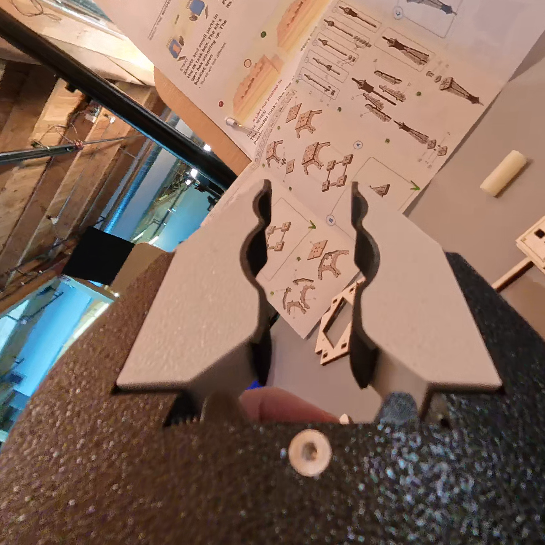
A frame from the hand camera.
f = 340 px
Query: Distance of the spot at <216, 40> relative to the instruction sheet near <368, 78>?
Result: 7.7 in.
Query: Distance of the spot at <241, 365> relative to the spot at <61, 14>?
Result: 157.9 in.
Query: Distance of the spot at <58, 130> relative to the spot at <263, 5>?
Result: 236.2 in.
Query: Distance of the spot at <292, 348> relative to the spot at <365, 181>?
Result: 6.5 in.
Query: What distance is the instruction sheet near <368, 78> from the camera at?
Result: 10.2 in.
